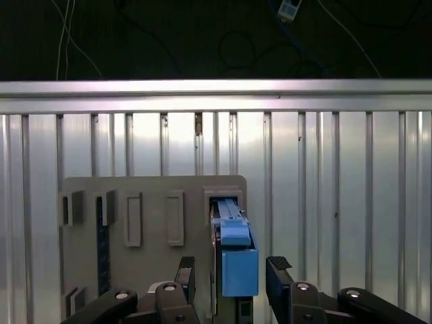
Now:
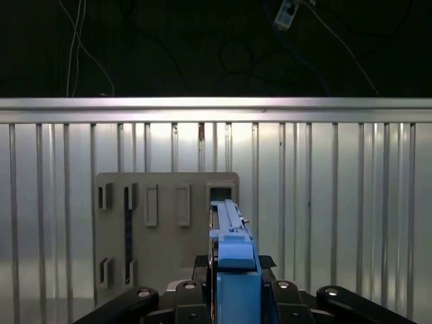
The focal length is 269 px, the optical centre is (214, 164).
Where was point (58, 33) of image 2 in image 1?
[46, 27]
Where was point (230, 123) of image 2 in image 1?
[235, 112]
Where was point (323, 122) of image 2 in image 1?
[354, 111]
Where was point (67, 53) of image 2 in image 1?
[55, 48]
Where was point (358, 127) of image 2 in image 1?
[398, 117]
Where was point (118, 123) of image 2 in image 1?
[91, 113]
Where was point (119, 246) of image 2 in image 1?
[93, 272]
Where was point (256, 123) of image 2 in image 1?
[269, 112]
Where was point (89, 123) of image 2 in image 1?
[54, 113]
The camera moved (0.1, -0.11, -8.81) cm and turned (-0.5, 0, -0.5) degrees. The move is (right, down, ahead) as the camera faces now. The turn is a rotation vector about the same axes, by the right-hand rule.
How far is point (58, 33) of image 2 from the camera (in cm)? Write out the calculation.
Same point in image 1: (46, 27)
Lens distortion: small
Without the rotation = (46, 27) rotated by (0.5, 0, 0.5) degrees = (46, 23)
Parallax in x = 46 - 58 = -12 px
Pixels from centre = 46 - 214 = -168 px
Depth = (focal length * move right - pixels from centre * move ahead) / parallax = (269 * 0.1 - (-168) * (-8.81)) / (-12) = (26.9 - 1480.08) / (-12) = -1453.18 / (-12) = 121.1 cm
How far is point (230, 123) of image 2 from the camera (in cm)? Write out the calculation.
Same point in image 1: (235, 112)
Lens distortion: small
Without the rotation = (235, 112) rotated by (0.5, 0, 0.5) degrees = (236, 110)
Parallax in y = 110 - 123 = -13 px
Pixels from centre = 110 - 164 = -54 px
Depth = (focal length * move down - pixels from centre * move ahead) / parallax = (269 * (-0.11) - (-54) * (-8.81)) / (-13) = (-29.59 - 475.74) / (-13) = -505.33 / (-13) = 38.9 cm
